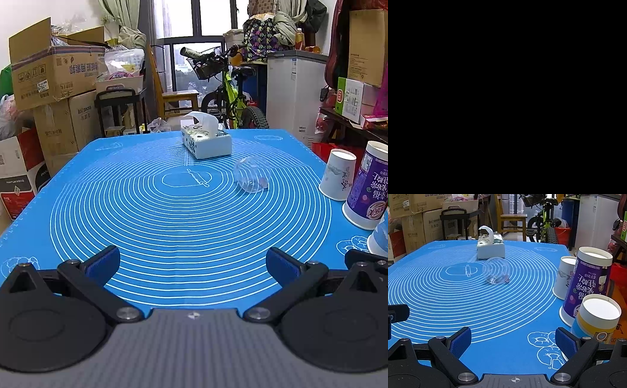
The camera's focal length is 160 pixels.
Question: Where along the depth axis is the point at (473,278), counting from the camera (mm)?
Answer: 405

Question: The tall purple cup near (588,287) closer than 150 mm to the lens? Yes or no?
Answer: No.

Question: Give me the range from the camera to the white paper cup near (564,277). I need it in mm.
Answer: 305

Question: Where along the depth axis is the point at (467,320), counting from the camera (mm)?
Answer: 270

